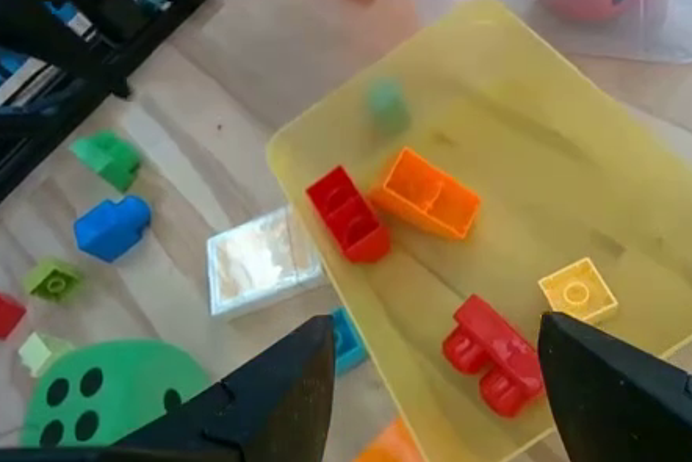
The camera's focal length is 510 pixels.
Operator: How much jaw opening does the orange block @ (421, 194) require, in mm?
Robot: 39
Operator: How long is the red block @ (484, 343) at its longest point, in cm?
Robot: 6.1
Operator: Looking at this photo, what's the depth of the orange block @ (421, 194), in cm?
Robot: 33.1
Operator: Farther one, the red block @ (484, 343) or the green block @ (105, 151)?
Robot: green block
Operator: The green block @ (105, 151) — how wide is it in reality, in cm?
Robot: 5.6
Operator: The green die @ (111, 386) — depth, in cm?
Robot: 29.4
